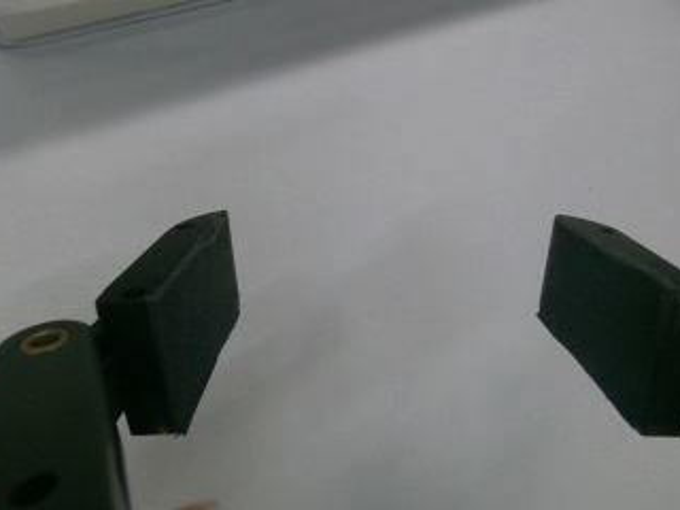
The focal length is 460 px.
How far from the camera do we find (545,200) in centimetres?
18.5

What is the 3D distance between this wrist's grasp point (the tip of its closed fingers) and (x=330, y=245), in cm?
5.5

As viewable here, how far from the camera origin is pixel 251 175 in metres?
0.168

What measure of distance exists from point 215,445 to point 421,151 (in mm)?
130

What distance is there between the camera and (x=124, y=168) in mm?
161

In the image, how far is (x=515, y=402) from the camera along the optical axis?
146mm

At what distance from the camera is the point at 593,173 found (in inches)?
7.75

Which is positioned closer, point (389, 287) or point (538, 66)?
point (389, 287)

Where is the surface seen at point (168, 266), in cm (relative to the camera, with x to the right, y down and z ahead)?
(-2.9, 0.2, 8.0)

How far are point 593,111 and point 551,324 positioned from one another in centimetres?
15.6

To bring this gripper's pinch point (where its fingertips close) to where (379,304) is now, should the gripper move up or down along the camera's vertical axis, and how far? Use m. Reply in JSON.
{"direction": "down", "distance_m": 0.021}

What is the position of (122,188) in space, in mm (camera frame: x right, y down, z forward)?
(-73, -23, 158)

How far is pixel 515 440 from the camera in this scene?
0.463 ft

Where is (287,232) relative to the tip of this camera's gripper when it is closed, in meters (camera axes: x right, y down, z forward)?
(-0.027, -0.003, 0.053)

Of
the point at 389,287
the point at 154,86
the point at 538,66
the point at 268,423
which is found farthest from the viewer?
the point at 538,66

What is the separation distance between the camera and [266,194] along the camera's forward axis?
0.544 ft

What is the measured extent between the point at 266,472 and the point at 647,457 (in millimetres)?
121

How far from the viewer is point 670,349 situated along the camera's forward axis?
7.3 centimetres

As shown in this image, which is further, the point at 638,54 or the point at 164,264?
the point at 638,54

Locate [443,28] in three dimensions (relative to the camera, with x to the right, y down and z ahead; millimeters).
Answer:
(50, -110, 222)

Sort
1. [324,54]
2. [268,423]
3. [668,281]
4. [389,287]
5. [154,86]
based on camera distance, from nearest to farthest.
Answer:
[668,281] < [268,423] < [389,287] < [154,86] < [324,54]

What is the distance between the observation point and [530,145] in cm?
19.8

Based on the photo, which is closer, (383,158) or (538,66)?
(383,158)

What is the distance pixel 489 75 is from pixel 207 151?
0.135 metres

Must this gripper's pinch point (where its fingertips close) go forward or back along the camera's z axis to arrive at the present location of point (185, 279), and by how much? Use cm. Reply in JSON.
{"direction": "back", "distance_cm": 2.6}

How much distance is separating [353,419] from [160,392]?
0.246ft

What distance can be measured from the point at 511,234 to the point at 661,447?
8.7cm
